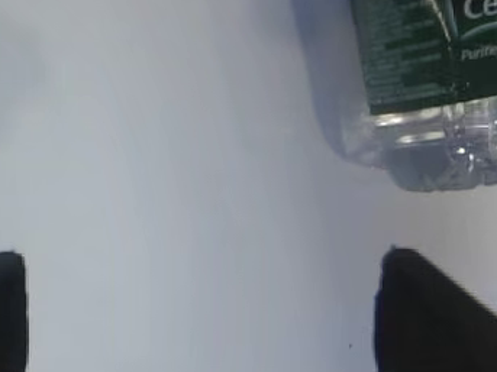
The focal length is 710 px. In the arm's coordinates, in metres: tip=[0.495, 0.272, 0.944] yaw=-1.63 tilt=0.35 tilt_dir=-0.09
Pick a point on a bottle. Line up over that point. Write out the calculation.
Bottle: pixel (458, 97)
Spot straight below the gripper: (190, 184)
Error right in the image ≈ 0.087 m
Error up in the image ≈ 0.035 m
Image right, in the arm's axes = (cos(yaw), sin(yaw)) = (cos(-1.63), sin(-1.63)) = (-0.059, -0.998)
Image up, in the arm's axes = (-sin(yaw), cos(yaw)) = (0.998, -0.059)
Move = error right * image right + error up * image up = 0.087 * (-0.059, -0.998) + 0.035 * (0.998, -0.059) = (0.030, -0.089) m
New position = tip + move = (0.495, 0.272) + (0.030, -0.089) = (0.525, 0.183) m
Distance to move = sqrt(0.030^2 + (-0.089)^2) = 0.094 m
Lined up before the move (within 0.02 m)? 0.094 >= 0.02, so no
